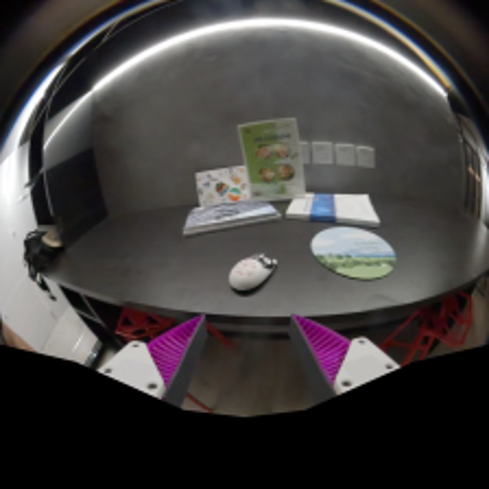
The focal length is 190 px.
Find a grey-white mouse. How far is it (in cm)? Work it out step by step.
Position in the image: (252, 271)
Edges: (239, 260), (262, 283)
Apparent span = sqrt((262 - 239)^2 + (283 - 260)^2) = 33 px
True span: about 6.1 cm
Distance from the camera = focal length * true span / apparent span = 190 * 6.1 / 33 = 35.1 cm
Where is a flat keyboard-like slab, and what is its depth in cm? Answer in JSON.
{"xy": [230, 217], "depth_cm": 62.2}
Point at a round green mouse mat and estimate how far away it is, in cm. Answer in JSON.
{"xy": [354, 254], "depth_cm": 38.0}
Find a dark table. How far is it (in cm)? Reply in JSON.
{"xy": [153, 258], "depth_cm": 47.2}
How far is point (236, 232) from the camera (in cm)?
54.9
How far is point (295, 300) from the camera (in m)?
0.300
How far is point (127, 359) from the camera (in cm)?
7.3
